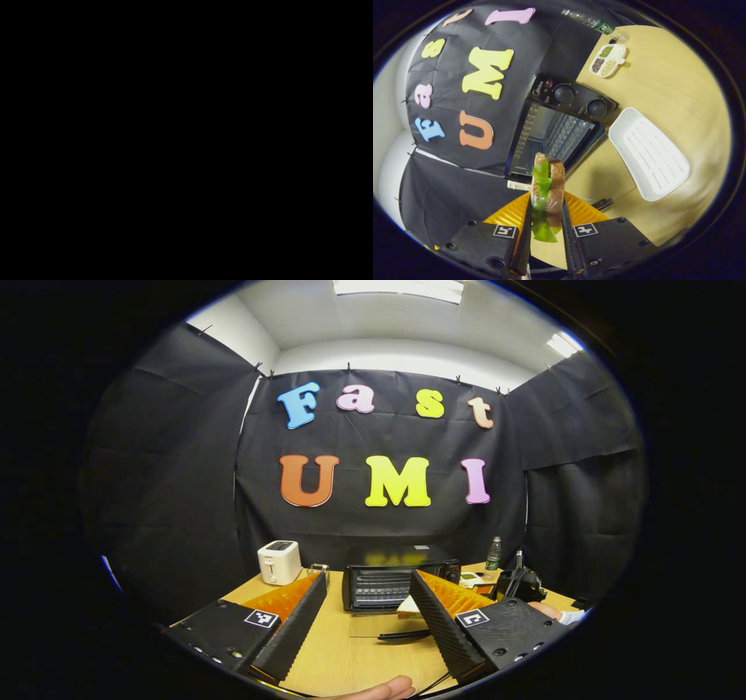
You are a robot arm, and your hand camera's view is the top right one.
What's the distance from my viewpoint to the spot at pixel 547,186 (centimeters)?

11.0 centimeters.

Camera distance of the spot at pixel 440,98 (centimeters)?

51.7 centimeters.

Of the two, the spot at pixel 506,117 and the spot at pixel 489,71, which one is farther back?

The spot at pixel 506,117.

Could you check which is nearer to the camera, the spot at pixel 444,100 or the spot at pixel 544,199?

The spot at pixel 544,199.

